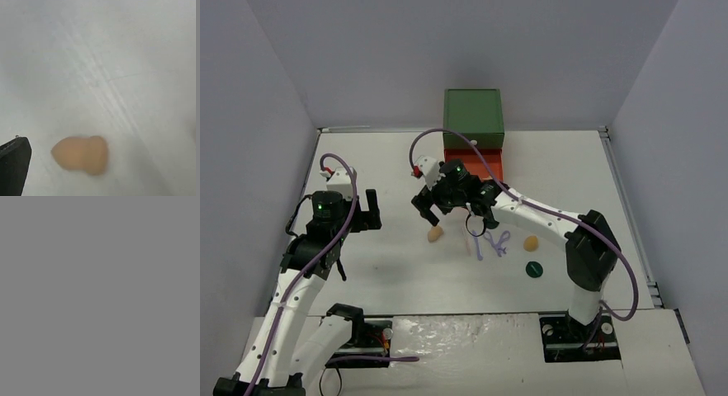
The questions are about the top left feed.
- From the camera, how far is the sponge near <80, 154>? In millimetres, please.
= 267
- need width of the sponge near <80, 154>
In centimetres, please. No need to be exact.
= 3
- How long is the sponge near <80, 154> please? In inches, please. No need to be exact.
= 2
